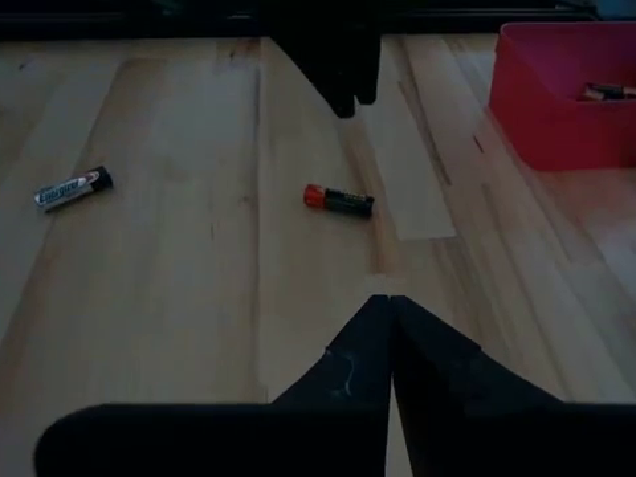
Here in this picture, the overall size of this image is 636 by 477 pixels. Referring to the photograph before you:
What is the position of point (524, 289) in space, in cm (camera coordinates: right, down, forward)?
(12.9, 3.2, 26.0)

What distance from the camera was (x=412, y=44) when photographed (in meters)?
0.474

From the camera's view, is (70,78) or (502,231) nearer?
(502,231)

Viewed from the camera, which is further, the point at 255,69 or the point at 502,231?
the point at 255,69

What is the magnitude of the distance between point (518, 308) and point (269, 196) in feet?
0.603

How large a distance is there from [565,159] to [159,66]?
385 mm

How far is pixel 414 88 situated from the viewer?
0.414m

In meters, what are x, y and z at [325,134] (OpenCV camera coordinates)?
(0.007, -0.088, 0.365)

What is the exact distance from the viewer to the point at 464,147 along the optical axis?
13.90 inches

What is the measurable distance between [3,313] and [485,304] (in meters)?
0.280

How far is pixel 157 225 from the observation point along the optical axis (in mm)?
298

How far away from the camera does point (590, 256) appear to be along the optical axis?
277 millimetres

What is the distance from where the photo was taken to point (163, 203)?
312mm

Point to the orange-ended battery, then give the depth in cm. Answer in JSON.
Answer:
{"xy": [339, 200], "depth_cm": 29.7}

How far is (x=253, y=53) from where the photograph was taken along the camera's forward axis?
45.6 cm

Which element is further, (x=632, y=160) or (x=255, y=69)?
(x=255, y=69)

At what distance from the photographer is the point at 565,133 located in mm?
306

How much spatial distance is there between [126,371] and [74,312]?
53mm
